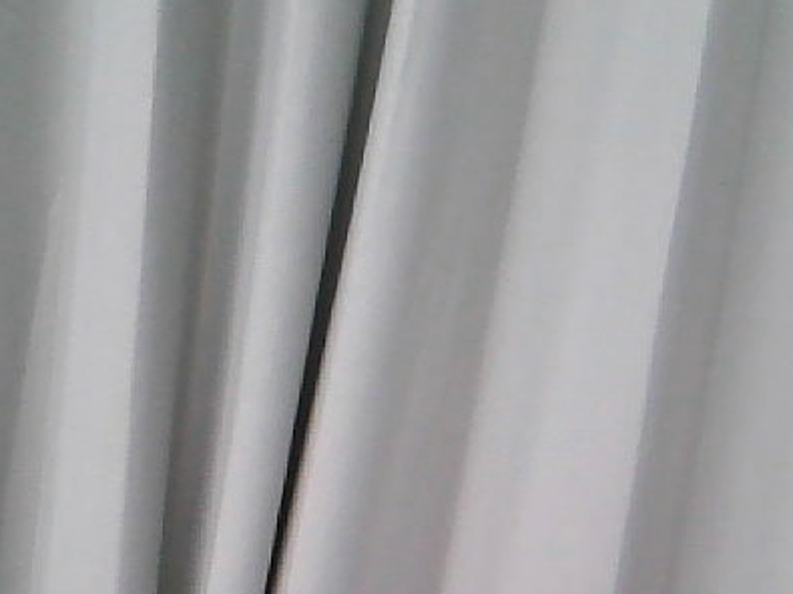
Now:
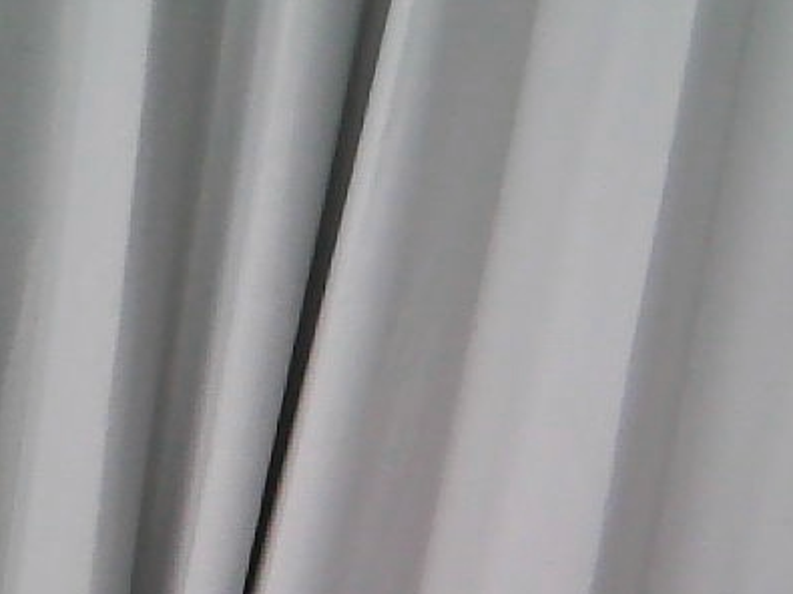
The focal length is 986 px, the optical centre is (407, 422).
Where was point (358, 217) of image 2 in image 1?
[375, 195]
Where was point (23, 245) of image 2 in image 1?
[39, 232]
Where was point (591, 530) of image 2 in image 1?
[617, 510]
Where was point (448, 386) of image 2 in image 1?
[470, 366]
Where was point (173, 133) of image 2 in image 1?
[187, 114]
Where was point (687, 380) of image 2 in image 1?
[714, 356]
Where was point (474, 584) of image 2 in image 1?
[499, 568]
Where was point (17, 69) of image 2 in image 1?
[29, 53]
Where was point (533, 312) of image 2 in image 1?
[554, 289]
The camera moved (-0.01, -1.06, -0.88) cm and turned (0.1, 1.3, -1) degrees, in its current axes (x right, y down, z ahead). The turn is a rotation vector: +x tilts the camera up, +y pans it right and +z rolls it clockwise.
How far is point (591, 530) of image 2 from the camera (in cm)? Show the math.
Match in image 1: (617, 510)
Lens distortion: small
Without the rotation = (617, 510) rotated by (-0.1, -1.3, 1) degrees = (592, 515)
Disparity in y = 515 - 530 = -15 px
Pixels from centre = 515 - 422 = 93 px
Depth = (focal length × move down - pixels from centre × move ahead) / disparity = (986 × (-1.06) - 93 × (-0.88)) / (-15) = (-1045.16 - (-81.84)) / (-15) = -963.32 / (-15) = 64.2 cm
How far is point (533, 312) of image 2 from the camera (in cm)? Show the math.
Match in image 1: (554, 289)
Lens distortion: small
Without the rotation = (554, 289) rotated by (-0.1, -1.3, 1) degrees = (533, 294)
Disparity in y = 294 - 312 = -18 px
Pixels from centre = 294 - 422 = -128 px
Depth = (focal length × move down - pixels from centre × move ahead) / disparity = (986 × (-1.06) - (-128) × (-0.88)) / (-18) = (-1045.16 - 112.64) / (-18) = -1157.8 / (-18) = 64.3 cm
